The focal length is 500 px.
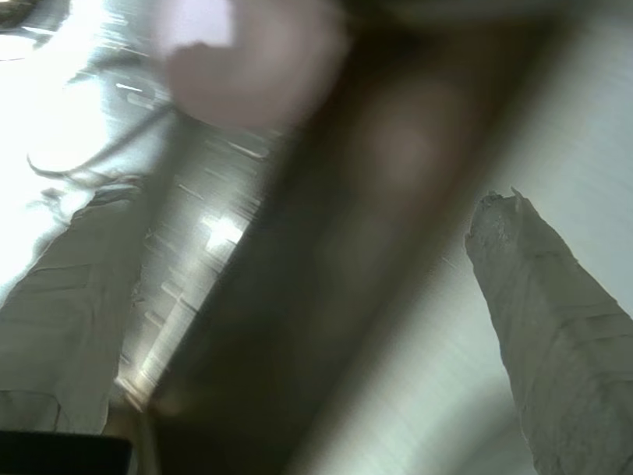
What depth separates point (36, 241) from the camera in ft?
1.227

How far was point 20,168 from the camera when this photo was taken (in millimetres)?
355

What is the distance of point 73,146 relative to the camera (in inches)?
14.45

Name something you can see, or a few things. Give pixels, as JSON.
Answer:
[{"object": "pink bowl", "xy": [246, 37]}]

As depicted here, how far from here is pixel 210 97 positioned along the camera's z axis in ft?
1.247

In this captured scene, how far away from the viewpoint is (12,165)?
1.154ft
